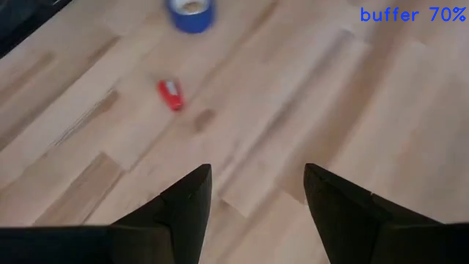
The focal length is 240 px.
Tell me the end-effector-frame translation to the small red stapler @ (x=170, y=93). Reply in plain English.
You'd move 9.1 centimeters to the left, 0.0 centimeters up and 17.9 centimeters forward.

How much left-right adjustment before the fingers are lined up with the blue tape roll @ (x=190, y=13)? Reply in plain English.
Just about 7.4 centimeters to the left.

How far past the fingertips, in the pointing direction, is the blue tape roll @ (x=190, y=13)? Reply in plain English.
24.8 centimeters along the approach axis.

